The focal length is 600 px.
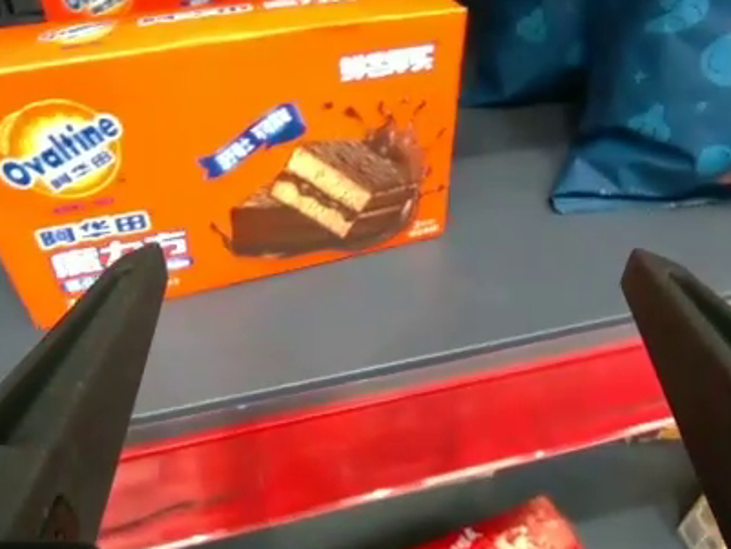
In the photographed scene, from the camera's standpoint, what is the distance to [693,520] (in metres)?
0.655

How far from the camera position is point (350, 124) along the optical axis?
254mm

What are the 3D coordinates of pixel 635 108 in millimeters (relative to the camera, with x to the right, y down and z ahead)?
(137, -85, 306)

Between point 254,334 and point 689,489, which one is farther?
point 689,489

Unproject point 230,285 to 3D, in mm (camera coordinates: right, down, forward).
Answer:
(-64, 5, 285)

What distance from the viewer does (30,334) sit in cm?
25.9

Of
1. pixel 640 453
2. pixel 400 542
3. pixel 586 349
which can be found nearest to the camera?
pixel 586 349

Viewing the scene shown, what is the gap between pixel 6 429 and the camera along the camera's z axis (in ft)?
0.250

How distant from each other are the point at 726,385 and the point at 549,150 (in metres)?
0.309

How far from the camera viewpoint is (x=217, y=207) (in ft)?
0.843

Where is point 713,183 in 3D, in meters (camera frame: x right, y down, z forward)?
(0.177, -0.046, 0.306)

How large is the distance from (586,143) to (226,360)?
23.7cm

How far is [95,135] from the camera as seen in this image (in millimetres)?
221

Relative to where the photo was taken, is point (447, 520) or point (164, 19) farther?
point (447, 520)

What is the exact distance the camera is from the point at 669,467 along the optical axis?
0.717 m

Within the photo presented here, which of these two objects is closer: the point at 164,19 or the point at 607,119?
the point at 164,19

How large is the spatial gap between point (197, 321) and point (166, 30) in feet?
0.395

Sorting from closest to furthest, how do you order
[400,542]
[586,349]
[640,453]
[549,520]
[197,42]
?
[197,42] < [586,349] < [549,520] < [400,542] < [640,453]

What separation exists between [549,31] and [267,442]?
30.9 cm

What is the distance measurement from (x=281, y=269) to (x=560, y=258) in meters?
0.137

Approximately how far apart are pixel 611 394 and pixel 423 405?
8.4cm

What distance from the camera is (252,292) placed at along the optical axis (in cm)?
28.1

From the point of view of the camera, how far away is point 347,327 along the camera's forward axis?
0.261 metres
